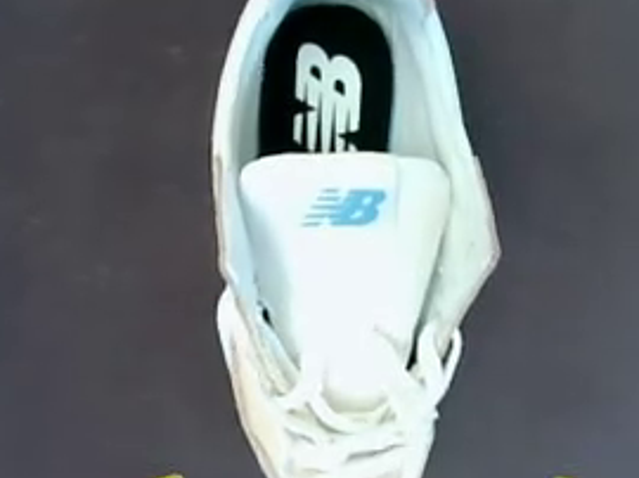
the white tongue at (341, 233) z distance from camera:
16.7 centimeters
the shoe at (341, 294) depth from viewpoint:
17.5 centimeters
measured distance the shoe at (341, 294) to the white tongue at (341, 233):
2.3 centimeters
